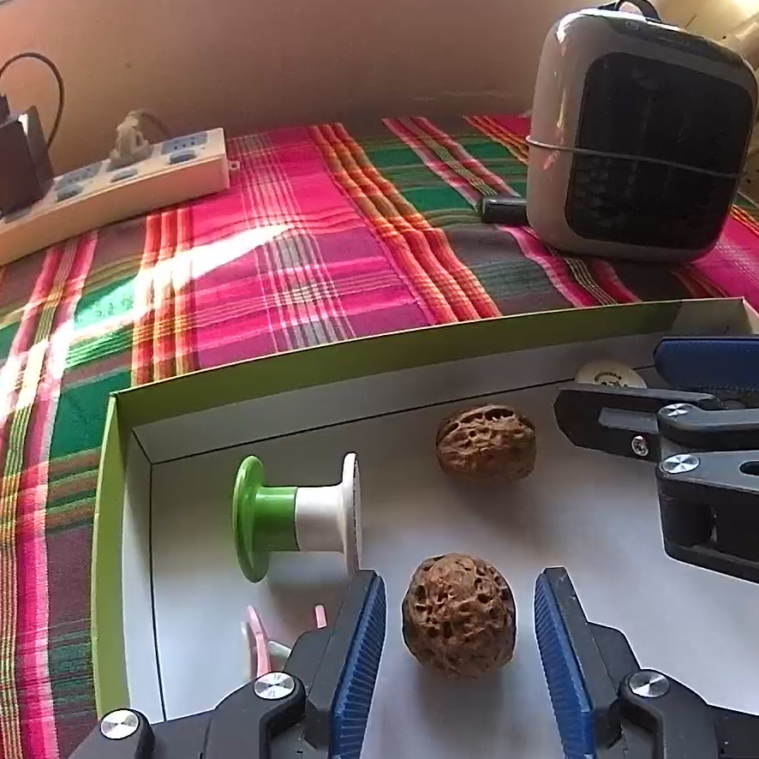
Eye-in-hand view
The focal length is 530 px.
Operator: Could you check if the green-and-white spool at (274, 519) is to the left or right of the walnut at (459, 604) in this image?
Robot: Left
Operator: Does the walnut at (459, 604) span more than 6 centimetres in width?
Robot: No
